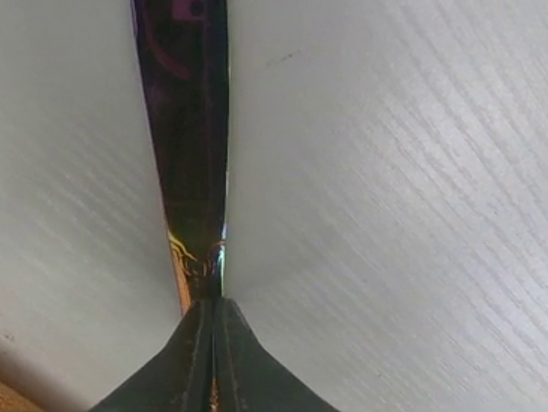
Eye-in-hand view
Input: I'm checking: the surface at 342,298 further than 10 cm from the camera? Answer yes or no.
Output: yes
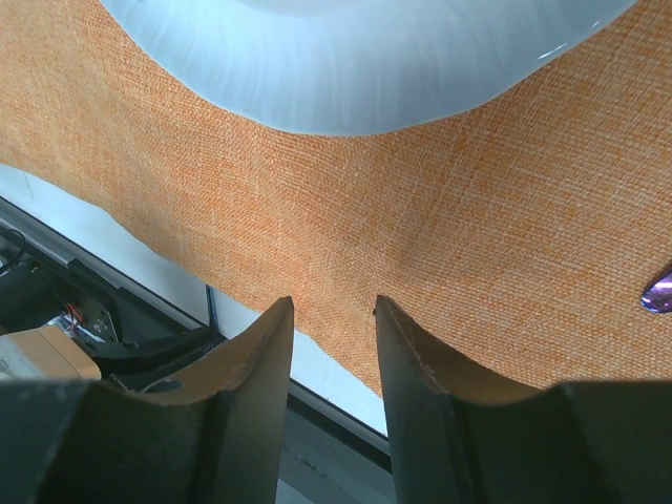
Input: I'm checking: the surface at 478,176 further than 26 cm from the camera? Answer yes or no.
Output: no
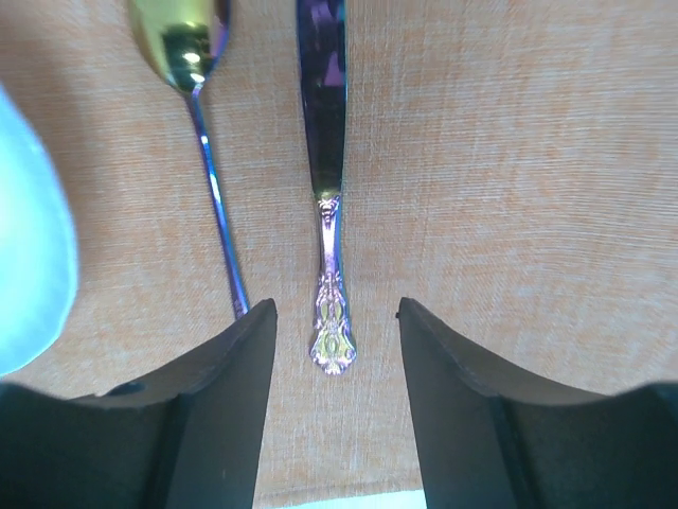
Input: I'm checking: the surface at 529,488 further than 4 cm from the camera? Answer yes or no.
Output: yes
